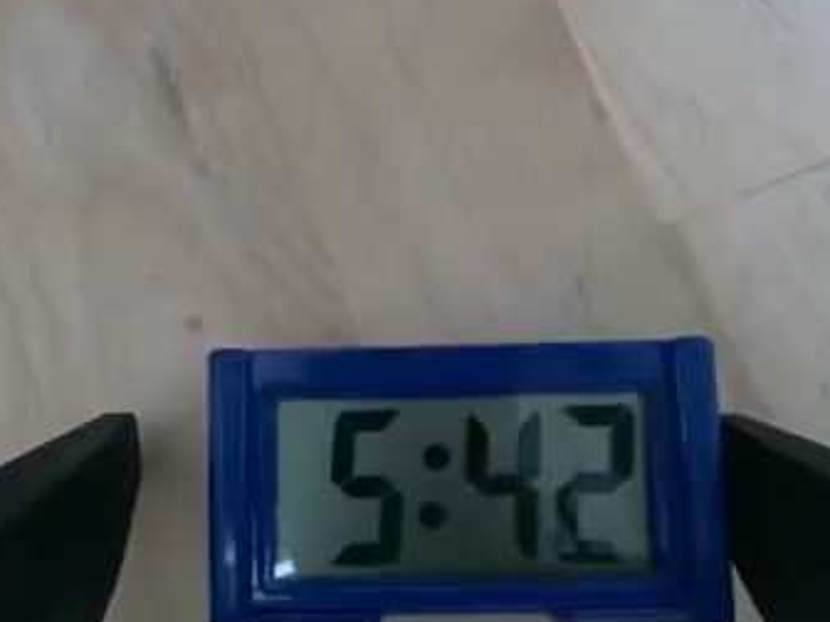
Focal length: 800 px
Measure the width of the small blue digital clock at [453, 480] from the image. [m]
Just about 0.031 m.
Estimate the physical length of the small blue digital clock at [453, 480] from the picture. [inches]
2.4 in end to end.
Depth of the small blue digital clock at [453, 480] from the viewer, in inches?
That's 3.8 in.
